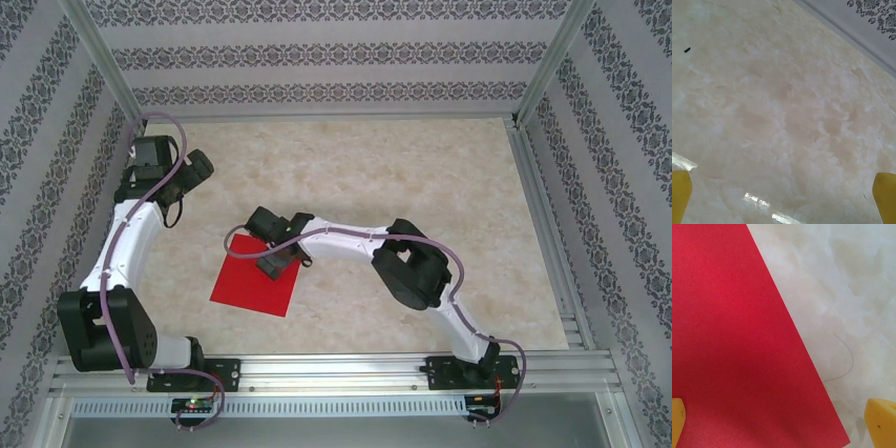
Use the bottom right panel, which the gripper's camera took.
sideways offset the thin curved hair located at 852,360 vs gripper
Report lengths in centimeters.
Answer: right by 4.7
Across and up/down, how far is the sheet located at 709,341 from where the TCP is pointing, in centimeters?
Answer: left by 3.4 / up by 2.9
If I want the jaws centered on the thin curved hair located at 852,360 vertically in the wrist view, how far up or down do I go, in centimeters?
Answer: up by 1.3
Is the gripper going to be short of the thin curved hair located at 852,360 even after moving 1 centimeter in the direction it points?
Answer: Yes.
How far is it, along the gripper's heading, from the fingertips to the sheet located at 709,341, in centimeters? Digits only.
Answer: 1.6
